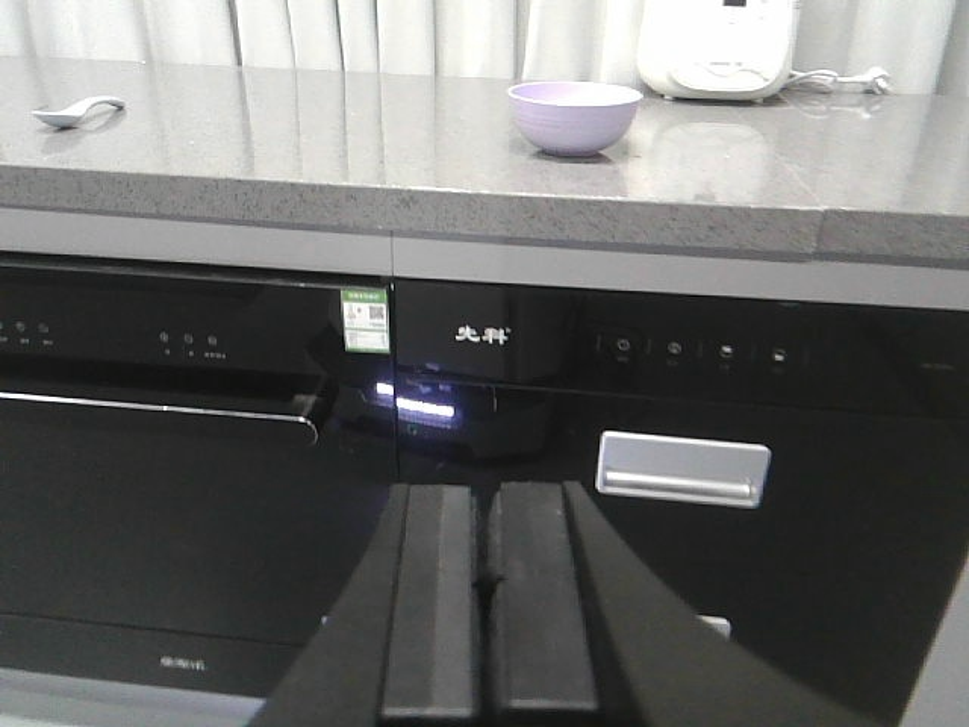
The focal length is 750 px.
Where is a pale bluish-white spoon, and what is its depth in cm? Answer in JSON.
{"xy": [79, 111], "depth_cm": 82.7}
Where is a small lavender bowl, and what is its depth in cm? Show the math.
Position in the image: (574, 117)
Endpoints: (514, 119), (633, 119)
Span in the image = 633 − 514 = 119 px
Real span ≈ 11.7 cm
Distance = focal length × real span ÷ span in the image = 750 × 11.7 ÷ 119 = 73.7 cm
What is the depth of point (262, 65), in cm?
125.3
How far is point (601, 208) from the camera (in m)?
0.639
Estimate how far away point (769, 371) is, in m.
0.704
